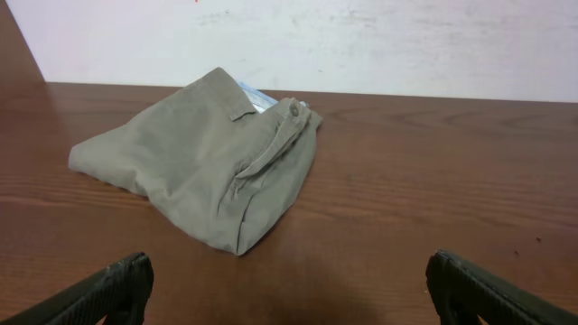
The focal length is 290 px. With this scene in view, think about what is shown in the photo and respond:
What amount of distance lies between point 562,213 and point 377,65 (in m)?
0.371

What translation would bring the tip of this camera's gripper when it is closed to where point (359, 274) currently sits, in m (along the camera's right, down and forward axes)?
(0.065, 0.070, 0.175)

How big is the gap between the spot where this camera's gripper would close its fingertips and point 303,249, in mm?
204

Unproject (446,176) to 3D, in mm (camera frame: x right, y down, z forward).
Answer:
(210, 18, 394)

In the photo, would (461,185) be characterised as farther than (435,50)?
No

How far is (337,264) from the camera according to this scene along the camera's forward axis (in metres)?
0.279

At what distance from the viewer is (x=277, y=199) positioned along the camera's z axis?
0.314 meters

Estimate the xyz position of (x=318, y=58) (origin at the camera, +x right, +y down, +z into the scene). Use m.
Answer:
(0.053, -0.203, 0.566)

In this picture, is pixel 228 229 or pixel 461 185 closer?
pixel 228 229

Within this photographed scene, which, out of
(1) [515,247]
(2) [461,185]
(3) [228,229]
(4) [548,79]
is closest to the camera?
(3) [228,229]

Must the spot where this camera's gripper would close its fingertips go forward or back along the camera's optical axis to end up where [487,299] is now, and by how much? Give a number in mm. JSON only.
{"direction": "back", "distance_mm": 27}

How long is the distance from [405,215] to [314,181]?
11.6cm

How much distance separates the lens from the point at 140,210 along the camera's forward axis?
327mm

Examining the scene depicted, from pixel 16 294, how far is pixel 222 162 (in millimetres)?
206

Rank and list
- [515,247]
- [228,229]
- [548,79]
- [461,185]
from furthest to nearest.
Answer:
[548,79] > [461,185] > [515,247] > [228,229]

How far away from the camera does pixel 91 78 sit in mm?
604

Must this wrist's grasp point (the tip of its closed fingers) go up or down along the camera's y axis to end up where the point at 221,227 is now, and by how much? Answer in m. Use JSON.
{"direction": "down", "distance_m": 0.026}

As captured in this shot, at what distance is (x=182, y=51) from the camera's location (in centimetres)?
56.7

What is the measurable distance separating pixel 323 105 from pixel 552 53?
0.440 meters

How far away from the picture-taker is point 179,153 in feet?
1.197

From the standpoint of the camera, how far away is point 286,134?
1.208 feet

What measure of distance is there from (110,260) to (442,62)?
617 millimetres

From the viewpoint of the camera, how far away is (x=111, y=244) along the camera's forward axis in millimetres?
289

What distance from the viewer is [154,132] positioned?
370 mm

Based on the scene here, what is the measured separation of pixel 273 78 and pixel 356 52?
0.169 meters

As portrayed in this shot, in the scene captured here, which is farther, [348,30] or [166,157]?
[348,30]

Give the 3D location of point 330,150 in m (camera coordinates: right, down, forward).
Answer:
(0.058, -0.019, 0.437)
